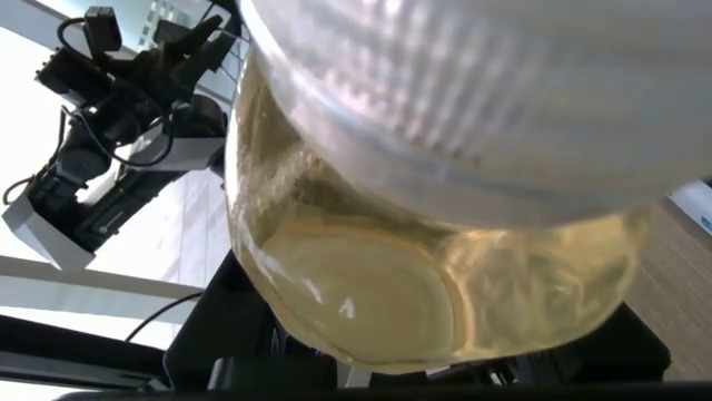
> What's the z-distance of the point at (675,301) from the camera?
1) 605 mm 2) 280 mm 3) 411 mm
2) 280 mm
> From this vantage point, how far off is the point at (664,271)?
1) 290 mm 2) 154 mm
1) 290 mm
> how far away is the point at (674,295) from the camera in this shot
1) 1066 mm 2) 281 mm 3) 548 mm 4) 2077 mm
2) 281 mm
